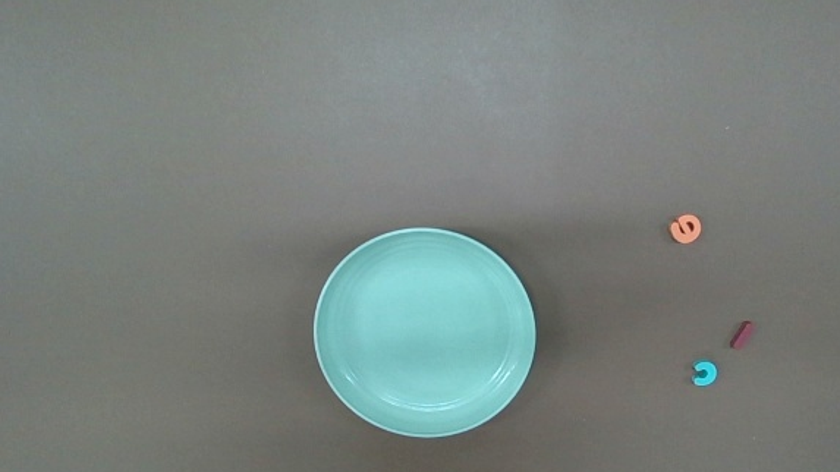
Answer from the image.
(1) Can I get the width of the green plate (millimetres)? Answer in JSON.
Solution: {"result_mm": 197}
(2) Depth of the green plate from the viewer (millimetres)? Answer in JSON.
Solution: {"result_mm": 529}
